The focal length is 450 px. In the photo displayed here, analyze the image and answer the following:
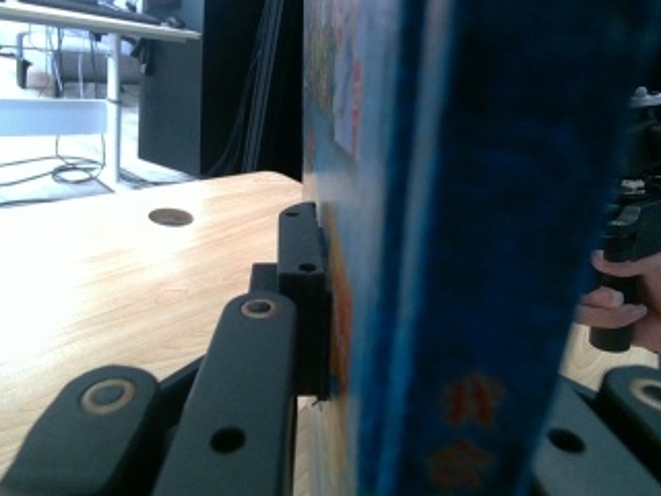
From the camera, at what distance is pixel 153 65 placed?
73.27 inches

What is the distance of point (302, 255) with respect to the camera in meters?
0.097

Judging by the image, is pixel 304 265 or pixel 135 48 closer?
pixel 304 265

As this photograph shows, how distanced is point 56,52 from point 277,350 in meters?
2.846

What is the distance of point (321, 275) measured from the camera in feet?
0.297

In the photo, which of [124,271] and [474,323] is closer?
[474,323]

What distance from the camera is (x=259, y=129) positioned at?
1.599 m

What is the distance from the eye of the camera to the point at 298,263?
0.309ft

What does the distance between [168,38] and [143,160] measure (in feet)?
2.335

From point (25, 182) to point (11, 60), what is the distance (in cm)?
223.5

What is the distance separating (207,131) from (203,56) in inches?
11.61

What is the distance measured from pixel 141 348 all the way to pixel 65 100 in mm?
1784

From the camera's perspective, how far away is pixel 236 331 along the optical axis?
0.237ft

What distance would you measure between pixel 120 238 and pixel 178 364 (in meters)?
0.192

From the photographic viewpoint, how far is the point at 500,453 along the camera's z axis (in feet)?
0.159

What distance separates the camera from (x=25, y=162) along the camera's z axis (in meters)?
1.999

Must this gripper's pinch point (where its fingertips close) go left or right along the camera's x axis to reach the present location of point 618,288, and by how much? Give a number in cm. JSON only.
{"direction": "right", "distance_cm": 18.2}

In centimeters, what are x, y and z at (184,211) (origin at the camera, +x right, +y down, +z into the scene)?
(-17.2, -4.3, 52.1)

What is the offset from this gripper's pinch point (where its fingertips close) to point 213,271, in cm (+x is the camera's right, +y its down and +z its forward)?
(-11.4, 2.0, 30.5)

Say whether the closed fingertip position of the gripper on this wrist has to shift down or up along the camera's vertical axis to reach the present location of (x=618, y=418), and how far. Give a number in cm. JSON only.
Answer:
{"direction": "down", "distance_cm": 2.1}

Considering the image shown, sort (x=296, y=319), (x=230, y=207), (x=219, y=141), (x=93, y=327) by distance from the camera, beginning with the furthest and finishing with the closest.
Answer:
(x=219, y=141)
(x=230, y=207)
(x=93, y=327)
(x=296, y=319)

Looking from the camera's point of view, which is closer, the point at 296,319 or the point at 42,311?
the point at 296,319

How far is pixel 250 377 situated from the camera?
62 mm

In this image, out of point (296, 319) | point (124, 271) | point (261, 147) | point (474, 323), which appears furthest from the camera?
point (261, 147)

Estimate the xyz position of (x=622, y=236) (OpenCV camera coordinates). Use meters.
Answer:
(0.148, -0.006, 0.234)

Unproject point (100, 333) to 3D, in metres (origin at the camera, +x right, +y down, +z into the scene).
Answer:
(-0.164, 0.061, 0.309)

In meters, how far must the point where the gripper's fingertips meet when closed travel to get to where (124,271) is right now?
0.330
